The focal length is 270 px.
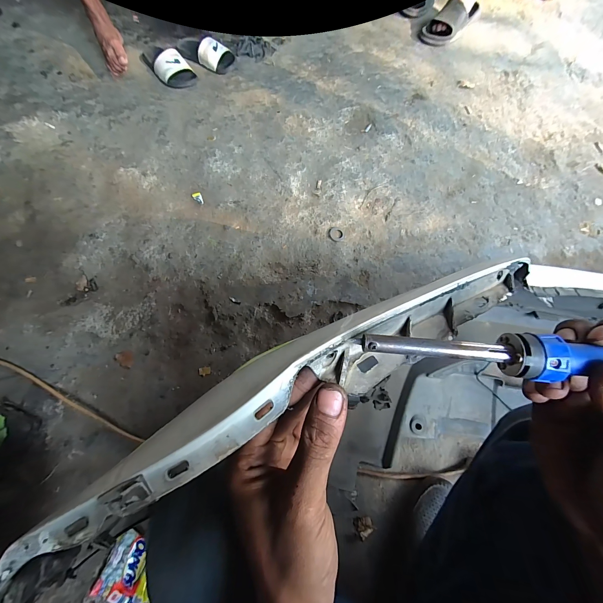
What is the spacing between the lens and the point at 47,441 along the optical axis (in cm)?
57.3

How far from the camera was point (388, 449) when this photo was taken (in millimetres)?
587

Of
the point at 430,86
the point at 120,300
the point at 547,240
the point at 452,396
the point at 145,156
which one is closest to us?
the point at 452,396

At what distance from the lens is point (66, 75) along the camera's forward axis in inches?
37.17

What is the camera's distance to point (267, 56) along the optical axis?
3.246 ft

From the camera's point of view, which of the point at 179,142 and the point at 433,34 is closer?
the point at 179,142

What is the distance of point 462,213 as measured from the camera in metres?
0.789

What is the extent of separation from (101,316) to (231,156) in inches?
23.33

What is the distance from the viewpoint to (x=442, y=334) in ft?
0.695

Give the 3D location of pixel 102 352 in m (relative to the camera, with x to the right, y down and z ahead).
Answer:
(-0.474, 0.122, 0.647)

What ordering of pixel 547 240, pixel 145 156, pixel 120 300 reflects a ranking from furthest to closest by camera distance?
pixel 145 156 → pixel 547 240 → pixel 120 300

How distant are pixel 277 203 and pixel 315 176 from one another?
6.18 inches

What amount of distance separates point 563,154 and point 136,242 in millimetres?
1365

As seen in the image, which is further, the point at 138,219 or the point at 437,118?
the point at 437,118

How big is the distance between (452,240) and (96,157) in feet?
3.607

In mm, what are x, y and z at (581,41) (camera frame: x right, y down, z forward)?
(1154, -1073, 1122)

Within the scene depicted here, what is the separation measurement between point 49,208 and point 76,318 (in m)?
0.380

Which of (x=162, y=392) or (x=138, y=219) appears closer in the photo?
(x=162, y=392)

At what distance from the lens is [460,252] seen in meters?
0.744

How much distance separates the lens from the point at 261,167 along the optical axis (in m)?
0.841

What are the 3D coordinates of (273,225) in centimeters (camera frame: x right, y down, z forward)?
(-8.1, -21.7, 77.6)

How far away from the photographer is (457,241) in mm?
759

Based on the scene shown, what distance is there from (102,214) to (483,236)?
3.560ft
